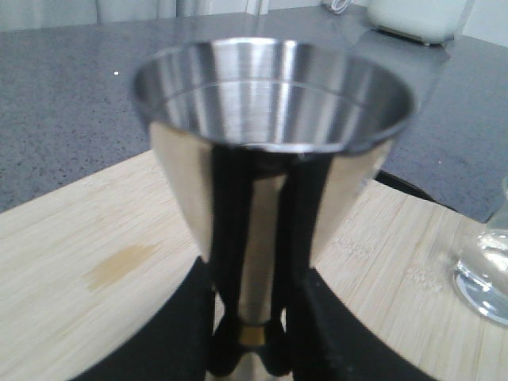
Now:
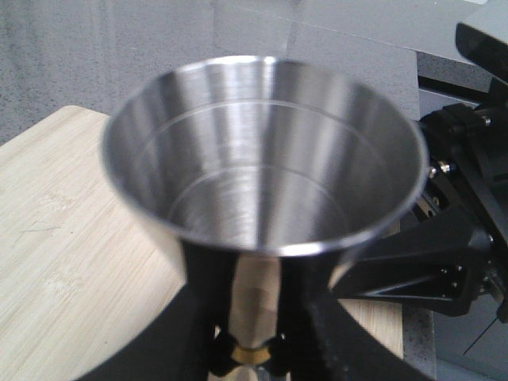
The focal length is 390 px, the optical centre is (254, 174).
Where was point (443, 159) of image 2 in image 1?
out of view
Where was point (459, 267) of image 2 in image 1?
out of view
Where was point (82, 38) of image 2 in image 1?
hidden
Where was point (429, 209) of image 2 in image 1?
out of view
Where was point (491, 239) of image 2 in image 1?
out of view
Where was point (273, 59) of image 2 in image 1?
moved
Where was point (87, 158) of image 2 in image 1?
hidden
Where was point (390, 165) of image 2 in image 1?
moved
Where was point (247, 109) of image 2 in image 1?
moved
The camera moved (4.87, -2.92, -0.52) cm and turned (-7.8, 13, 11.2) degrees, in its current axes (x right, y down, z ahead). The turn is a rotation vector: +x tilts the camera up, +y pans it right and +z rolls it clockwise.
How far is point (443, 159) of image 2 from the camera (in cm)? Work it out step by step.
Match in image 1: out of view, so can't triangulate
Depth by eye: about 20.6 cm
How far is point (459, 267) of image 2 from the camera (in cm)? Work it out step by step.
Match in image 1: out of view, so can't triangulate
Depth by eye: about 17.5 cm
